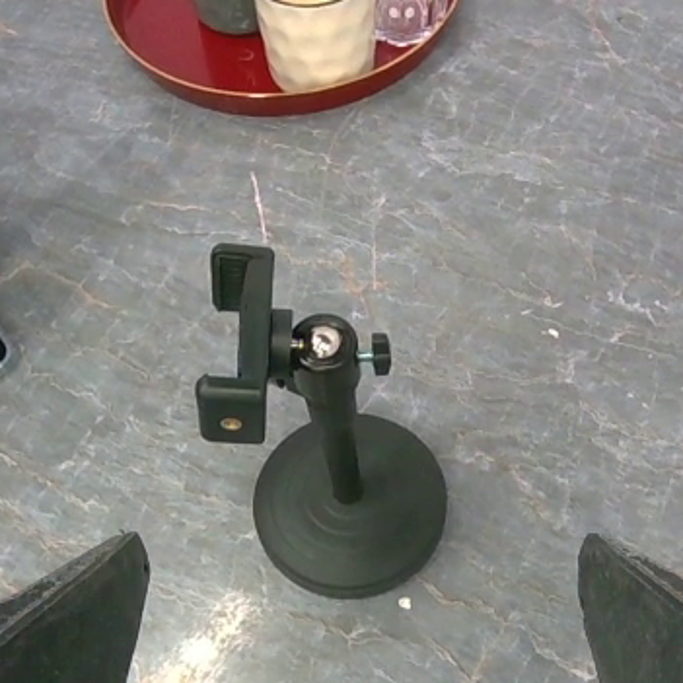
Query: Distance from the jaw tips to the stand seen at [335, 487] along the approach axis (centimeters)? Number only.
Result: 17
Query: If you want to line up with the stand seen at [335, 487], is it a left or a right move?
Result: left
